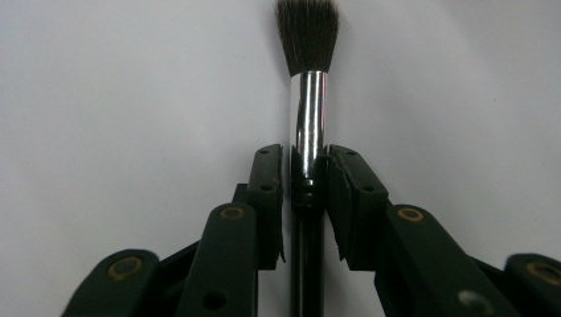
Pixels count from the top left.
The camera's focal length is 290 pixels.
(1) Along the viewing direction, how far away is the makeup brush seen at (307, 99)? Use centimeters.
Solution: 8.8
(2) Work out how far the spot at (90, 173) is from the camera's viewpoint. Use centimeters.
Solution: 11.1
(3) What's the depth to the spot at (20, 119)? Use centimeters.
Solution: 11.2
(4) Could you estimate how far the spot at (412, 24) is from the camera? Use centimeters.
Solution: 11.0
(5) Roughly how far is the makeup brush seen at (307, 99) from the spot at (90, 173) in the actual scene? Use centimeters.
Solution: 8.8
